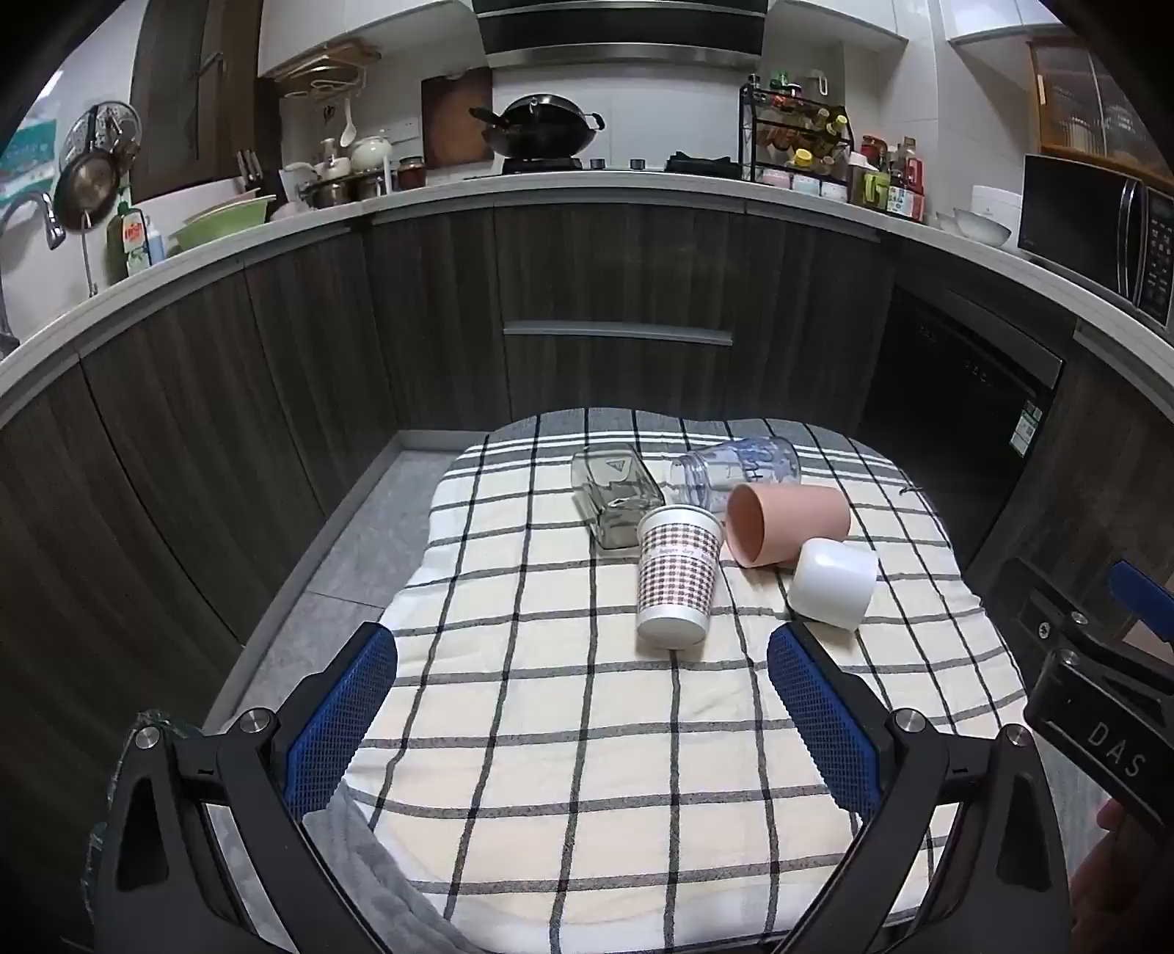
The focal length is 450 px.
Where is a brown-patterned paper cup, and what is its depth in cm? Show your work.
Pixel: (679, 538)
Opposite edges: (678, 648), (680, 505)
Size in the image = √((680 - 678)² + (648 - 505)²) = 143 px
True size ≈ 10.8 cm
Distance = focal length · true size / size in the image = 450 · 10.8 / 143 = 34.0 cm
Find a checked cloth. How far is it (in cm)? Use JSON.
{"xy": [572, 787], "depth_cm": 23.8}
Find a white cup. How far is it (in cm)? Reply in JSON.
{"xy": [833, 581], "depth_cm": 29.8}
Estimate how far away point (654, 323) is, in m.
1.050
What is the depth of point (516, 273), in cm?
100.8
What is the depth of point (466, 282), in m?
1.034
